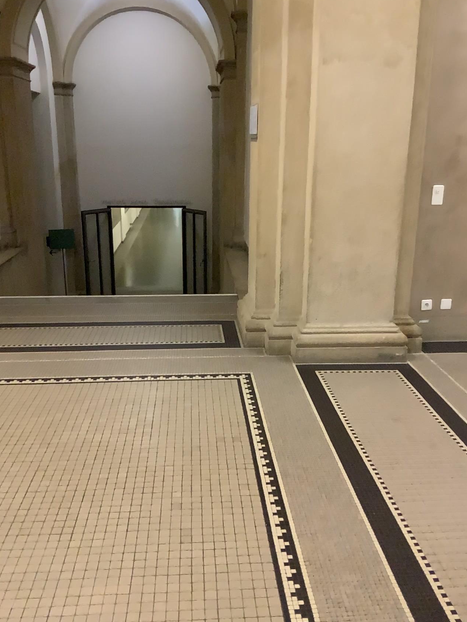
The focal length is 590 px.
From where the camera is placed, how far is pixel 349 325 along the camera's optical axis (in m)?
4.32

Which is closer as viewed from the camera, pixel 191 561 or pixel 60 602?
pixel 60 602

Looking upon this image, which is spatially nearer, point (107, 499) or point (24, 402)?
point (107, 499)

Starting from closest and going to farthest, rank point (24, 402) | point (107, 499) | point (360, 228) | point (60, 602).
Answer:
point (60, 602), point (107, 499), point (24, 402), point (360, 228)

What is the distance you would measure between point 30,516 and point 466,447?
218cm

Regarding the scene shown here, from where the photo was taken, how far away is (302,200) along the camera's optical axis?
4.17 m

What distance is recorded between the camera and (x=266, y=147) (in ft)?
14.4

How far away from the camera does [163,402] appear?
12.0ft

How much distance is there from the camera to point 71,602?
2079 mm

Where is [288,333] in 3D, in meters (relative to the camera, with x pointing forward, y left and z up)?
(4.41, -0.41, -0.17)

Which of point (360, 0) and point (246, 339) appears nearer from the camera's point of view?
point (360, 0)

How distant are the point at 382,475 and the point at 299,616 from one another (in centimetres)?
102

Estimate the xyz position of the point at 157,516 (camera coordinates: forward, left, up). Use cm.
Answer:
(255, 32, -88)

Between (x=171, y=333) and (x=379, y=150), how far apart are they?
2165mm

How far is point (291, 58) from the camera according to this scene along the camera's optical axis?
405cm

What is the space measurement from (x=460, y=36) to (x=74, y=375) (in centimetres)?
360

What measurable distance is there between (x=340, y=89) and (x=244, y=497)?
2.65 metres

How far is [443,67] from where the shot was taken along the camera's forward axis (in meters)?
4.16

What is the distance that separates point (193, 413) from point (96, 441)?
610mm

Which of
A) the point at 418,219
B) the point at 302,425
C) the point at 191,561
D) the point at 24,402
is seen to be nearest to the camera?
the point at 191,561

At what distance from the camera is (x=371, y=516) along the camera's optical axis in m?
2.56

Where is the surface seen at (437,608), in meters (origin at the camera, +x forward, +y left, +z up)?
(2.08, -0.71, -1.03)

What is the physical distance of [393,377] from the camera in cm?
403
